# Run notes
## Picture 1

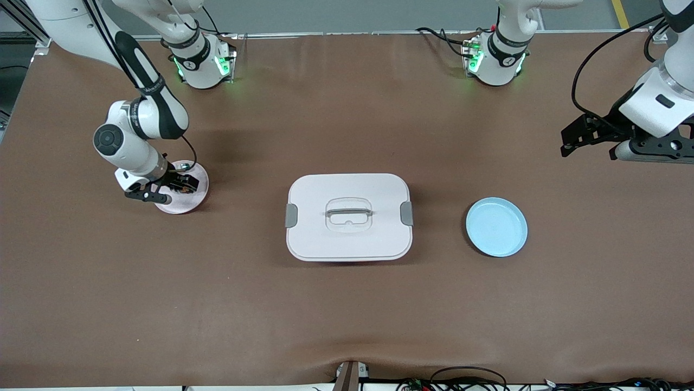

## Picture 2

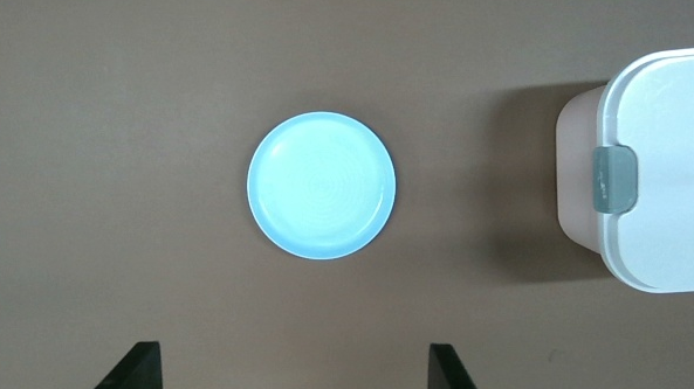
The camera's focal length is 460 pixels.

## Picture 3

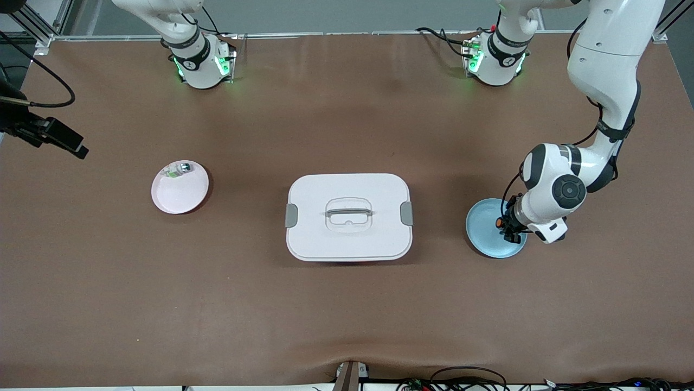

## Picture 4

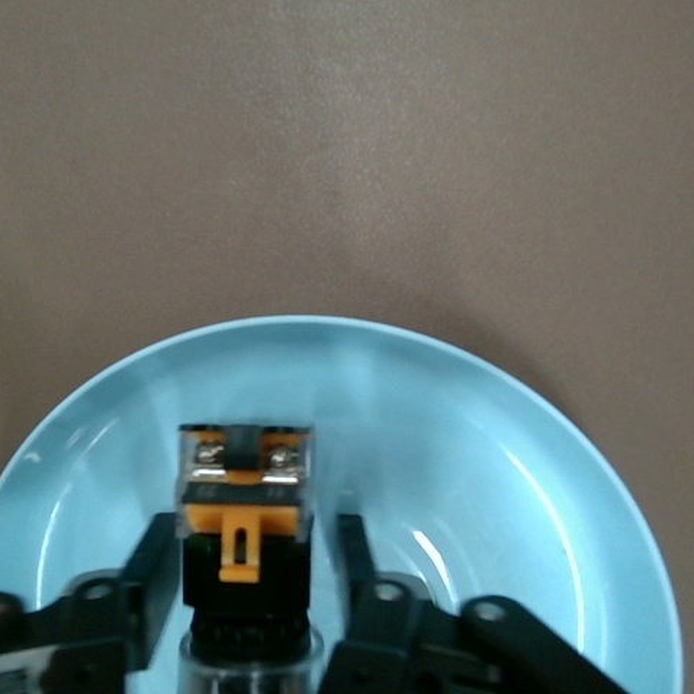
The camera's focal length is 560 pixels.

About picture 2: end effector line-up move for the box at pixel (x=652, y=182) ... 33.0 cm right, then 5.3 cm up
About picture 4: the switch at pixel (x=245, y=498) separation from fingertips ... 4.9 cm
